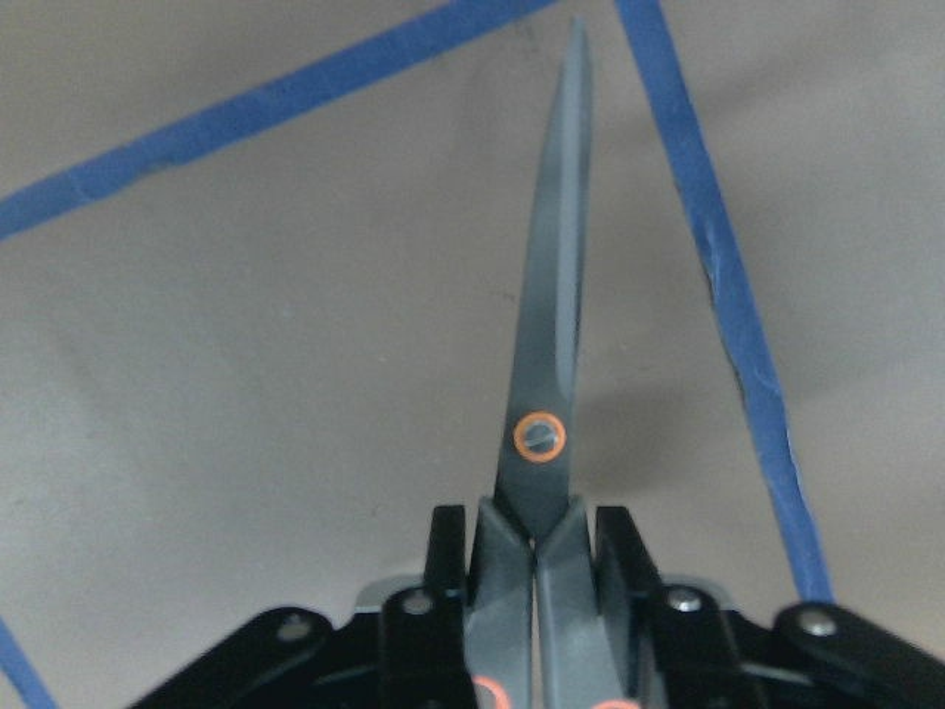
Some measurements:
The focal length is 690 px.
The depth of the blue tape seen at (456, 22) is 6.6 in.
